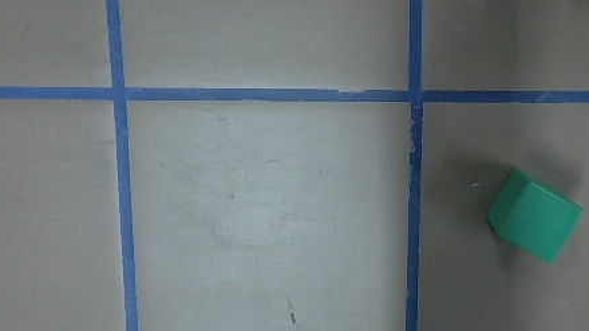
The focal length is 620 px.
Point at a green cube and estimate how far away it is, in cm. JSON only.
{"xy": [529, 215], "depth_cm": 46.8}
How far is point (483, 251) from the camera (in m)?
0.53
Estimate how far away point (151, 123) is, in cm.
50.5
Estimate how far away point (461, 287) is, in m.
0.53
